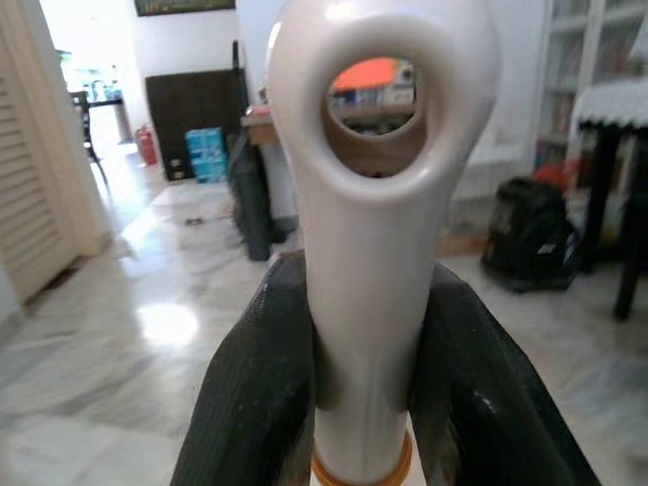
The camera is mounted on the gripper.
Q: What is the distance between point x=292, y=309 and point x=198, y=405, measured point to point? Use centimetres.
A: 2.0 centimetres
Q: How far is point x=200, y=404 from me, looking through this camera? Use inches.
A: 2.4 inches
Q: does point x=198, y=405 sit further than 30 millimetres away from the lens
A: Yes
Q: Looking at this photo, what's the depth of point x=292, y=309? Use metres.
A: 0.067 metres
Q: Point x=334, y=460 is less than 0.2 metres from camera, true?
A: Yes
